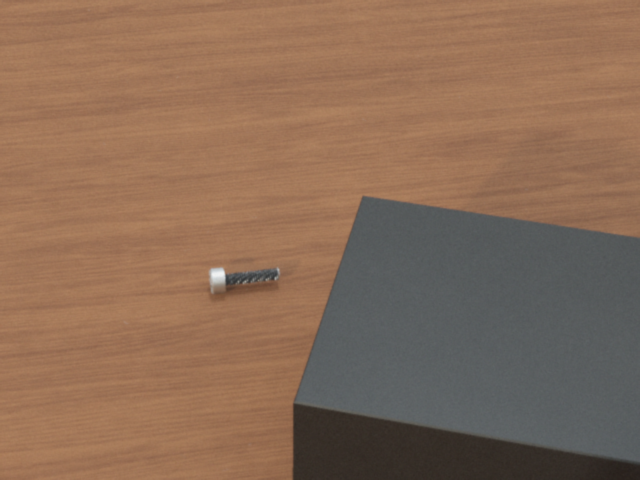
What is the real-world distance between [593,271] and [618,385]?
8.0 cm

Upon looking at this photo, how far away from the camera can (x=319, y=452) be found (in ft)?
2.087

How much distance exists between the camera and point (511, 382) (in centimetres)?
63.0

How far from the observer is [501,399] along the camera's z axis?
24.49 inches

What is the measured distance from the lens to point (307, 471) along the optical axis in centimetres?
64.6

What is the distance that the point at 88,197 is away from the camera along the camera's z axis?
885mm

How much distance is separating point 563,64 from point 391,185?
0.201 metres

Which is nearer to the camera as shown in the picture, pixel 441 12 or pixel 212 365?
pixel 212 365

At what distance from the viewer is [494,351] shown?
2.119 feet

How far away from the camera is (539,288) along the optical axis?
0.681m

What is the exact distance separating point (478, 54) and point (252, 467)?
0.432 m

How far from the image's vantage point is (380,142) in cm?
93.7

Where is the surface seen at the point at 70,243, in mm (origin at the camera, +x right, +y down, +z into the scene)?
(-154, 2, 849)

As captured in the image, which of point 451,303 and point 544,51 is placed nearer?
point 451,303

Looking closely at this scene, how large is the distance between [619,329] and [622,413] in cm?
5.5

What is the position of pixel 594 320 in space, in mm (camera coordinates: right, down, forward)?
(132, 39, 663)

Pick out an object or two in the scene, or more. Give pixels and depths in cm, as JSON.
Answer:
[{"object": "bolt", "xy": [239, 278], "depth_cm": 81.2}]

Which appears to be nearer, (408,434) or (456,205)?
(408,434)
